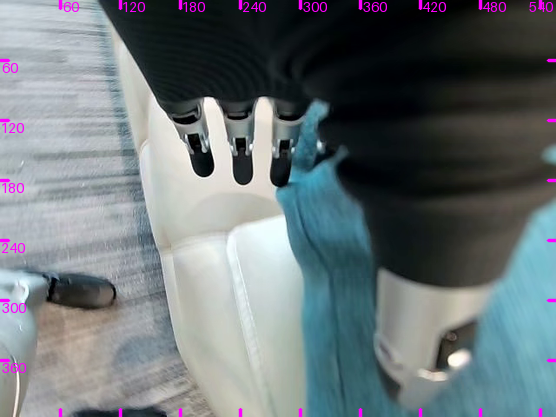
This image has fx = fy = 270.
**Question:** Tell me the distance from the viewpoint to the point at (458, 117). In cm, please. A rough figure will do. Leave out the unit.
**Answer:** 5

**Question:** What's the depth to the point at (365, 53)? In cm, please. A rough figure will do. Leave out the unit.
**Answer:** 5

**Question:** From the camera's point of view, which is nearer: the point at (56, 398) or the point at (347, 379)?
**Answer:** point at (347, 379)

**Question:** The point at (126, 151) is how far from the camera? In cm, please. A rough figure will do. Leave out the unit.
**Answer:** 63

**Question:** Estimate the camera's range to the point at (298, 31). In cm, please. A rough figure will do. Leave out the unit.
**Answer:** 5

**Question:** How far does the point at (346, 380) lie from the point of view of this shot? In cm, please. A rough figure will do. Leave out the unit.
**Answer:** 12

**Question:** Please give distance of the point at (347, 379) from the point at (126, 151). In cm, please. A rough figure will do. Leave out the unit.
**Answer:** 69

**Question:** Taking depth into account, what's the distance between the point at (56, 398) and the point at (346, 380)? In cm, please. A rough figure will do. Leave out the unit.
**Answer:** 62

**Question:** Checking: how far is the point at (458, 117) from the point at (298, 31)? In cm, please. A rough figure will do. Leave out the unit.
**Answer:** 3

